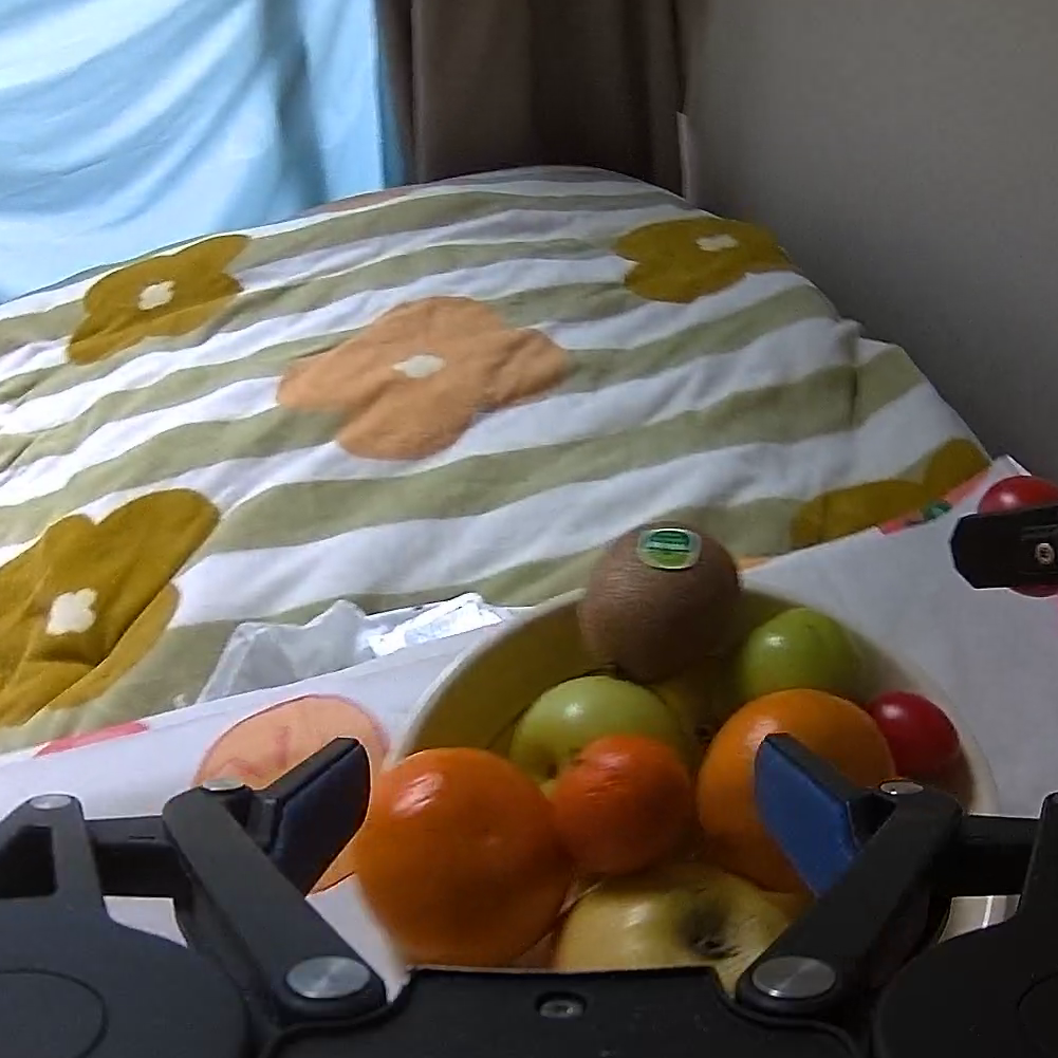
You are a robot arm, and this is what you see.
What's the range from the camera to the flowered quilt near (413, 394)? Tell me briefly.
Estimated at 75.1 cm.
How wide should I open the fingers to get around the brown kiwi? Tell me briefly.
It measures about 5.7 cm.
